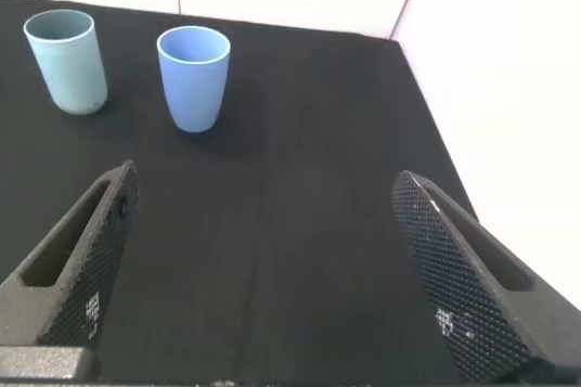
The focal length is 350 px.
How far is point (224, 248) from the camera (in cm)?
33.9
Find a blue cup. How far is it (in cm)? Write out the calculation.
Location: (193, 77)
Edges: (194, 26), (194, 132)
Size in pixels = 132 - 26 = 106 px
Actual size ≈ 12.0 cm
Depth = focal length * actual size / size in pixels = 350 * 12.0 / 106 = 39.6 cm
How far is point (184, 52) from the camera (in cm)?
41.1
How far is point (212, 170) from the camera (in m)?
0.400
